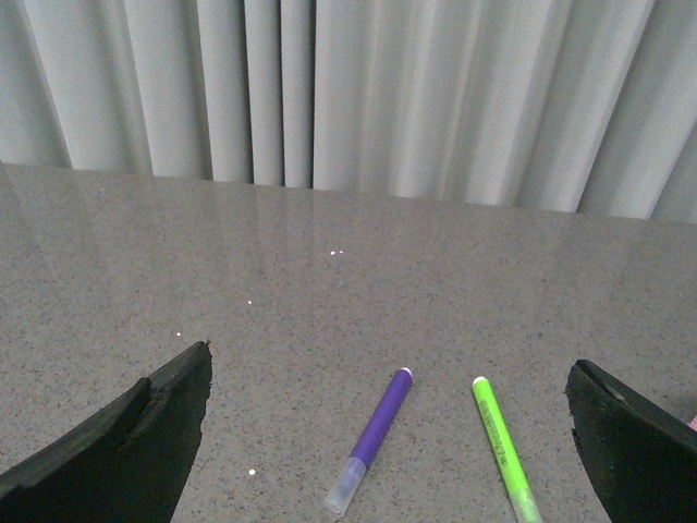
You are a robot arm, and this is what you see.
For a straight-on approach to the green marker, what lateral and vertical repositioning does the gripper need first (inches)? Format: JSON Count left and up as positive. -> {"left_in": -4, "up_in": -8}
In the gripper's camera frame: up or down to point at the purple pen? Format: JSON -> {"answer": "down"}
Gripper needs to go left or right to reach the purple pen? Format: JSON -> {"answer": "left"}
